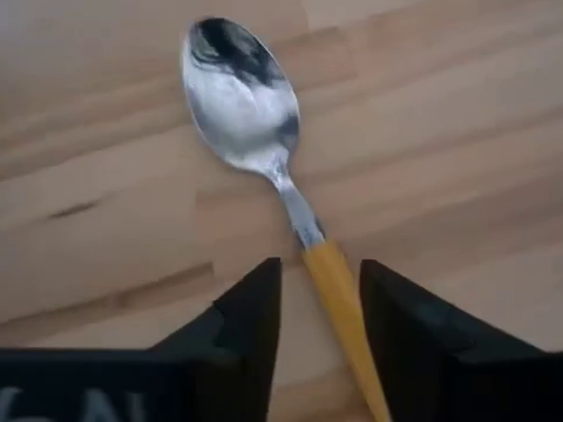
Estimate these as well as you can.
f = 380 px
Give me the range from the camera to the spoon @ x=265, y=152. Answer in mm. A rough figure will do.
Approximately 151 mm.

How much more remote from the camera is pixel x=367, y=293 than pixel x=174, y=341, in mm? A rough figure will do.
Approximately 36 mm.

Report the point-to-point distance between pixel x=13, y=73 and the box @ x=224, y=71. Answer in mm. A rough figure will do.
I can't see the box here.

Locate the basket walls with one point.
I don't see any basket walls in this image.

